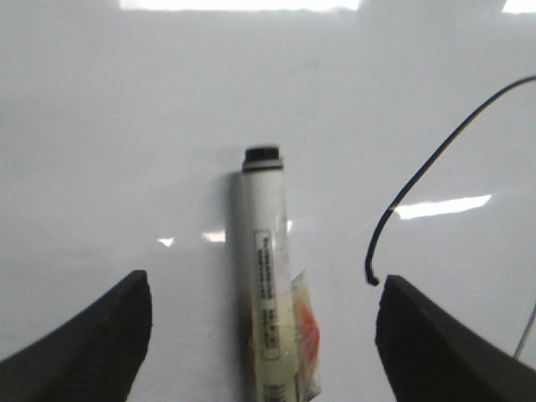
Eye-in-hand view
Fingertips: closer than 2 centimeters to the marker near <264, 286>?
No
